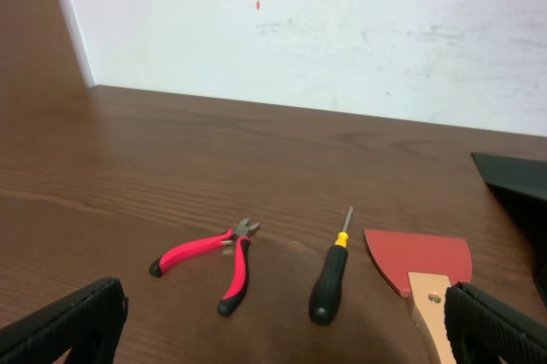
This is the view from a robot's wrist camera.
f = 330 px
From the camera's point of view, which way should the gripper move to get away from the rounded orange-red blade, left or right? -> Left
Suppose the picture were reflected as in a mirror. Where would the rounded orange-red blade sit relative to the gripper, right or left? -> Left
